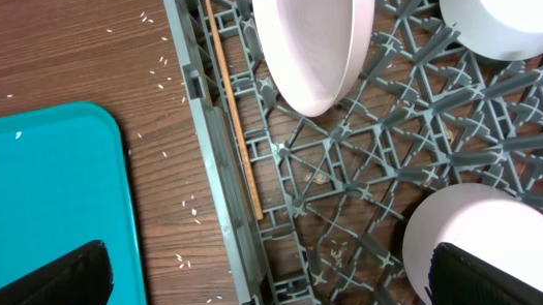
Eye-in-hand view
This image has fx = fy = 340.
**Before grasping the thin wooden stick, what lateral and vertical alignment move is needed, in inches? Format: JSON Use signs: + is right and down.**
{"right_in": -2.5, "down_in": -1.6}

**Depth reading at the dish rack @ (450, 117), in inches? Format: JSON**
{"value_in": 12.9}

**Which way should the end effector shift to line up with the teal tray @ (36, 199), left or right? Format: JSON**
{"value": "left"}

